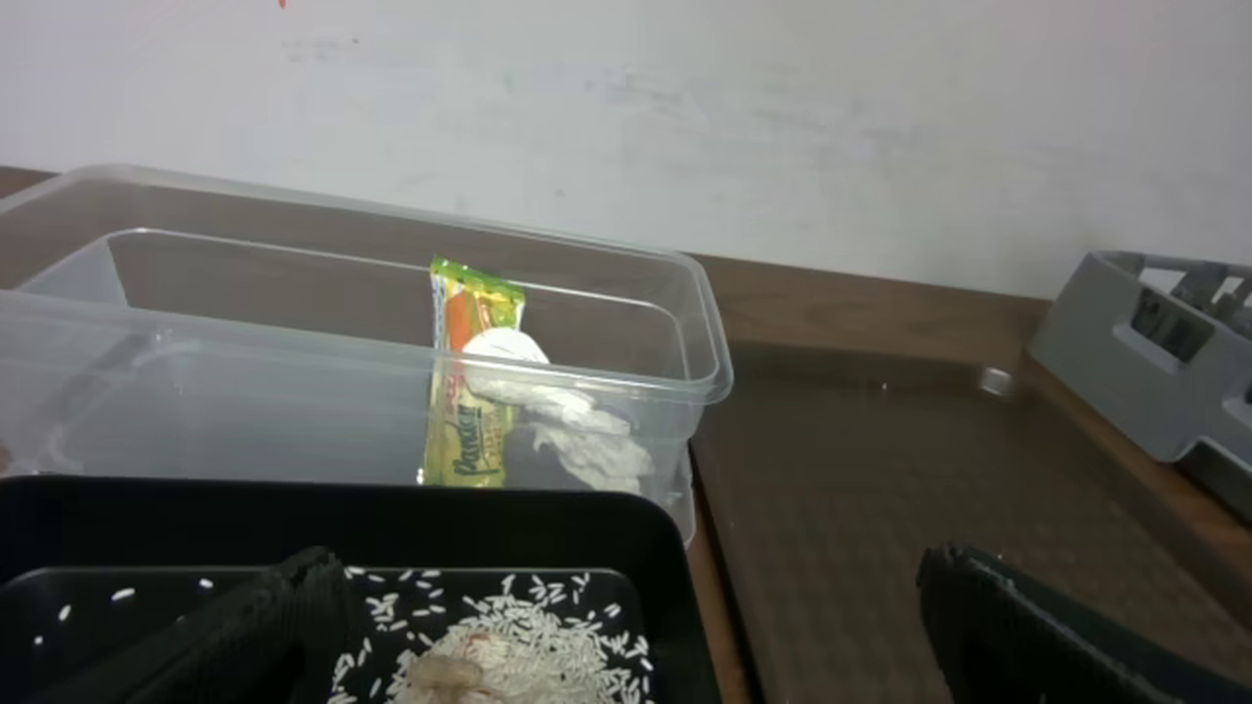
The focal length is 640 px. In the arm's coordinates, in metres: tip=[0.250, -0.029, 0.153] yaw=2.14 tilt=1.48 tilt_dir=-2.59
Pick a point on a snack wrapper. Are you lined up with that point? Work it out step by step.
Snack wrapper: pixel (480, 302)
Spot straight below the gripper: below the picture
Gap right in the picture ≈ -0.063 m
Gap up in the picture ≈ 0.242 m
Picture right, in the arm's axes = (cos(yaw), sin(yaw)) = (cos(2.14), sin(2.14)) = (-0.539, 0.842)
Picture up, in the arm's axes = (-sin(yaw), cos(yaw)) = (-0.842, -0.539)
Move = gap right × picture right + gap up × picture up = -0.063 × (-0.539, 0.842) + 0.242 × (-0.842, -0.539) = (-0.170, -0.183) m
Target = tip + move = (0.250, -0.029) + (-0.170, -0.183) = (0.080, -0.212) m
Length of the move = √((-0.170)² + (-0.183)²) = 0.250 m
Lined up (within 0.02 m)? 0.250 ≥ 0.02, so no
